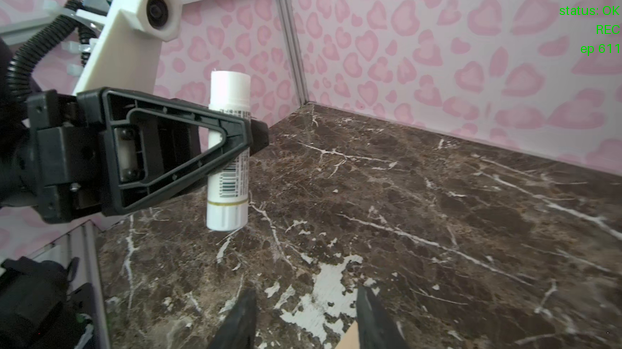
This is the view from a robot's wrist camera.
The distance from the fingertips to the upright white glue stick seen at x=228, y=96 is 10 cm.
